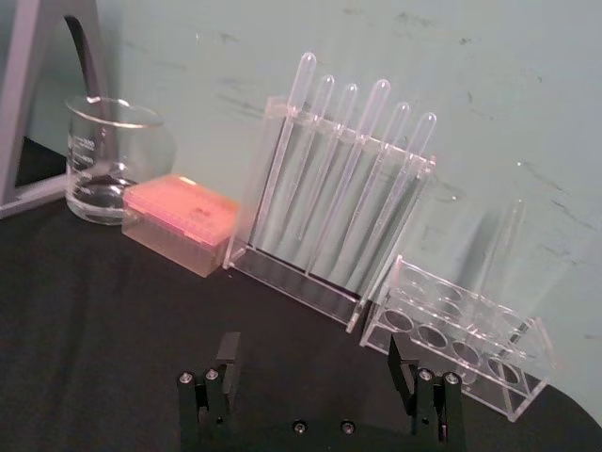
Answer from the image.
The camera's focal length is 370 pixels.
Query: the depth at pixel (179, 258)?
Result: Approx. 38 cm.
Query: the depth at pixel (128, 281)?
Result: Approx. 34 cm.
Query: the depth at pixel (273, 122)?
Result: Approx. 39 cm.
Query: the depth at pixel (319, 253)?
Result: Approx. 43 cm.
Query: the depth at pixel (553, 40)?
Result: Approx. 30 cm.
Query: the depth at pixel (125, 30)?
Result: Approx. 42 cm.
